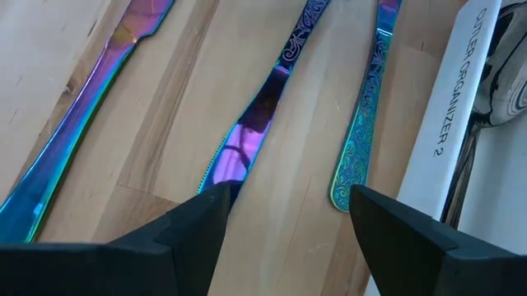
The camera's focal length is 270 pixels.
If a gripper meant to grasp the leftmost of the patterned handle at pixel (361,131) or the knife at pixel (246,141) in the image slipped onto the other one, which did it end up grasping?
The patterned handle.
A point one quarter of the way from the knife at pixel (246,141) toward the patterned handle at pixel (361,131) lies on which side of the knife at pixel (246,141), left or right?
Right.
